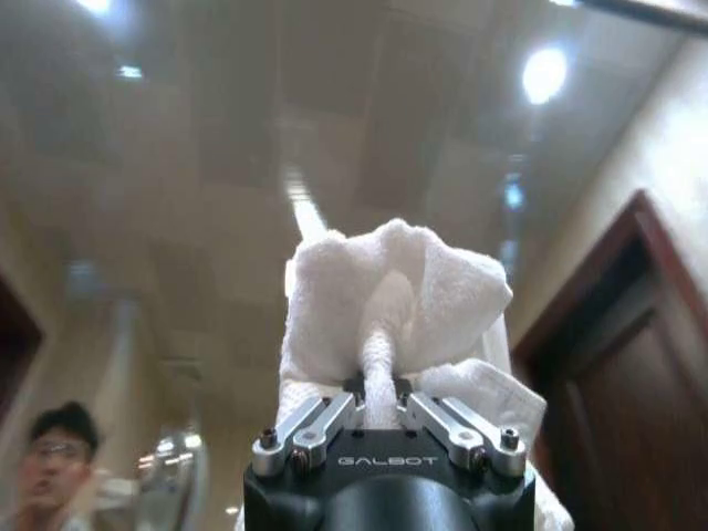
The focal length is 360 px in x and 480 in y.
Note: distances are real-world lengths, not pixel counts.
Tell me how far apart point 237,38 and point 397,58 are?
0.46m

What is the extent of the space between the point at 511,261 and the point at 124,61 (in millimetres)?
1530

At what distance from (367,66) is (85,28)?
78.2 centimetres

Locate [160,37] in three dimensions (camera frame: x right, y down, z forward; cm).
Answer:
(-55.1, -48.6, 99.3)

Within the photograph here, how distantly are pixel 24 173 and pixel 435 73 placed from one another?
4.631 feet

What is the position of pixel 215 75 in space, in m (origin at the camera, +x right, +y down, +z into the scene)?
(-0.425, -0.432, 1.060)

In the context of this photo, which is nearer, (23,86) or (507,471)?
(507,471)

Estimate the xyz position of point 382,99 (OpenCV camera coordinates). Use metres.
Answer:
(0.075, -0.399, 1.119)

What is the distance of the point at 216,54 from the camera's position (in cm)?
102.6

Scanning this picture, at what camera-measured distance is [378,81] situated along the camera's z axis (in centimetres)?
108.7

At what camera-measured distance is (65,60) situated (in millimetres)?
1022

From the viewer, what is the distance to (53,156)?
3.937 ft

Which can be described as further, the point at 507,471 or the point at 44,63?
the point at 44,63

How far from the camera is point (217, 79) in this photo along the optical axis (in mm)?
1067

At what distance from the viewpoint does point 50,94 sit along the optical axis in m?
1.08

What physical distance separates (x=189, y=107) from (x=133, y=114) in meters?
0.18

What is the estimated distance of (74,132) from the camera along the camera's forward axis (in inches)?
45.27

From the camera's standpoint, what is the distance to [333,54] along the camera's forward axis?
103.5cm

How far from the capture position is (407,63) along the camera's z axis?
105.7 cm

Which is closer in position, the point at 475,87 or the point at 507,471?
the point at 507,471

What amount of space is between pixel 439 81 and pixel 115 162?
43.37 inches
